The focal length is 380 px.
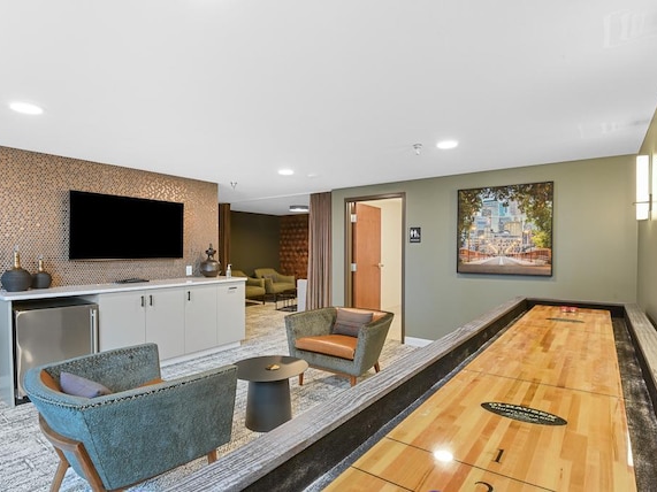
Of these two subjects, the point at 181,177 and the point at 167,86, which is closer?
the point at 167,86

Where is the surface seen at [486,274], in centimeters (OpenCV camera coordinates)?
(189, 34, 443)

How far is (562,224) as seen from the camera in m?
3.96

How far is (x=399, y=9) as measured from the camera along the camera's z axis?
4.88 feet

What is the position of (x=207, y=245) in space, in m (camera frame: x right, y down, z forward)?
(-1.69, -0.01, 5.35)

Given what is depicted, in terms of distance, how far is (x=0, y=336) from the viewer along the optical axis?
334 centimetres

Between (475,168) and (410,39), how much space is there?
9.63 feet

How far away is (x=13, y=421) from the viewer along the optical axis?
2933 mm

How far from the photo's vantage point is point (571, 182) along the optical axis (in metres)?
3.90

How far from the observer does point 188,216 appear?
5.12 m

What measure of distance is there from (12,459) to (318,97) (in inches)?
115

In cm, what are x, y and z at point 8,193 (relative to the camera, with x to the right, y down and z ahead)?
(-300, -49, 365)

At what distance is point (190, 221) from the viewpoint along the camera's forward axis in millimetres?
5141

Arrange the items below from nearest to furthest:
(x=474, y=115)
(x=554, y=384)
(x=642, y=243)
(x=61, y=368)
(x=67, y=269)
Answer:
(x=554, y=384) < (x=61, y=368) < (x=474, y=115) < (x=642, y=243) < (x=67, y=269)

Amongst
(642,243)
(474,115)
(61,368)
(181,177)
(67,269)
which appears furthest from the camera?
(181,177)

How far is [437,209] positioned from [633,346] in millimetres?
3071

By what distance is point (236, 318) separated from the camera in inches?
194

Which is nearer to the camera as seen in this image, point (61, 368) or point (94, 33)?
point (94, 33)

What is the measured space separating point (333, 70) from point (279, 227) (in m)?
8.65

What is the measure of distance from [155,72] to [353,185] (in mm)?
3801

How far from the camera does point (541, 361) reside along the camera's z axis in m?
1.64

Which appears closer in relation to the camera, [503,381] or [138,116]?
[503,381]

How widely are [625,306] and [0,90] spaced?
4.46 meters
